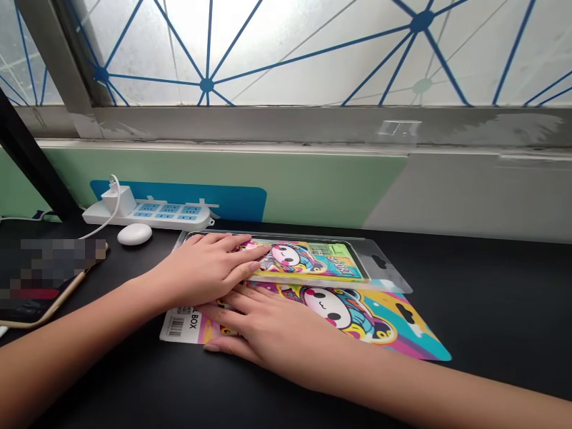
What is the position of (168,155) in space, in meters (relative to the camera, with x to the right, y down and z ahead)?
(-0.198, -0.137, 0.354)

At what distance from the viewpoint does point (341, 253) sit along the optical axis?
13.66 inches

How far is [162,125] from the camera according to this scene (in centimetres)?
36.8

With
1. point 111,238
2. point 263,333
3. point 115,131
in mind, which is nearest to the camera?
point 263,333

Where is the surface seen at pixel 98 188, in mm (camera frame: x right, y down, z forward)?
(-360, -72, 360)

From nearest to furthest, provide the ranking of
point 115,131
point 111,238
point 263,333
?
point 263,333, point 111,238, point 115,131

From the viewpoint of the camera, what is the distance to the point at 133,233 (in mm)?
313

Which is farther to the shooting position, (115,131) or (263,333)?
(115,131)

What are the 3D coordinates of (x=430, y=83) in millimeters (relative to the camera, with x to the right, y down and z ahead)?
(185, -239, 400)

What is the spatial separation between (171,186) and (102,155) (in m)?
0.134

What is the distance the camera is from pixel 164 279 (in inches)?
7.74

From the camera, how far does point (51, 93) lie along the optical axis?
1.081 feet

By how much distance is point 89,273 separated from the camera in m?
0.250

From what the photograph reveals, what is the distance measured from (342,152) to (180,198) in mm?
290

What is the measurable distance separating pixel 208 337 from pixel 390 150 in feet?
1.333

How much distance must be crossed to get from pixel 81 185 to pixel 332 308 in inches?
19.79

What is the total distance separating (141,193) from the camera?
0.385m

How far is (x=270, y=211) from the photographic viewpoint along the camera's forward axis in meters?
0.445

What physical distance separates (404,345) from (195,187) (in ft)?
1.288

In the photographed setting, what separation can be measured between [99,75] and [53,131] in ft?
0.708

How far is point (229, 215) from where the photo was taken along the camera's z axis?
446 millimetres
